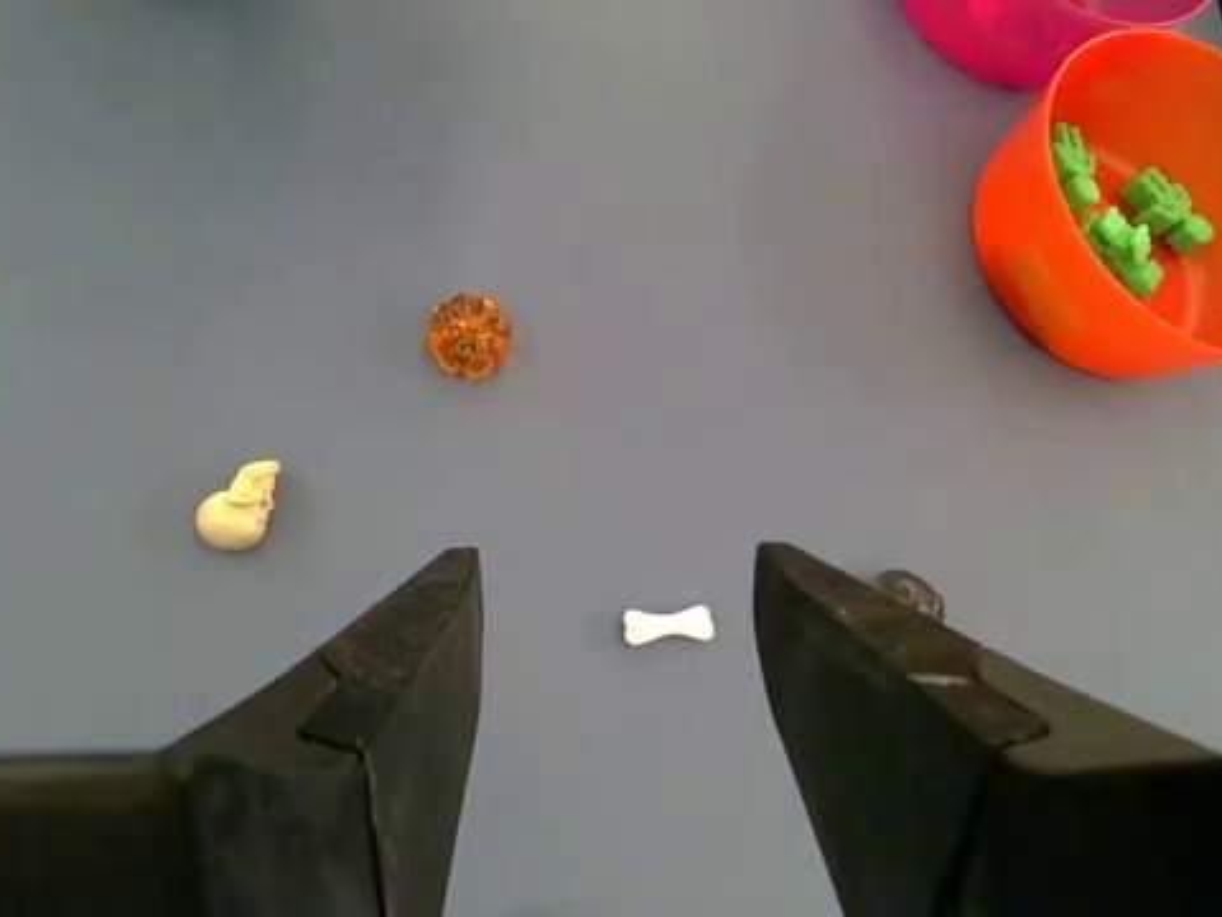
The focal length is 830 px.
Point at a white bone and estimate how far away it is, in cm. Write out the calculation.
Position in the image: (668, 625)
Opposite edges: (621, 628), (713, 622)
Apparent size = √((713 - 621)² + (628 - 622)²) = 92 px
Physical size ≈ 2.6 cm
Depth = focal length · physical size / apparent size = 830 · 2.6 / 92 = 23.5 cm
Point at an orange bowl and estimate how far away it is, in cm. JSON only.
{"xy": [1037, 243], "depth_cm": 25.7}
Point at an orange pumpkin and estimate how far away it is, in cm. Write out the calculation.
Position in the image: (467, 332)
Opposite edges: (468, 291), (468, 378)
Apparent size = 378 - 291 = 87 px
Physical size ≈ 2.4 cm
Depth = focal length · physical size / apparent size = 830 · 2.4 / 87 = 22.9 cm
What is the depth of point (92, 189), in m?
0.222
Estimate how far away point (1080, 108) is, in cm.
29.4
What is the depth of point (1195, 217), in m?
0.298
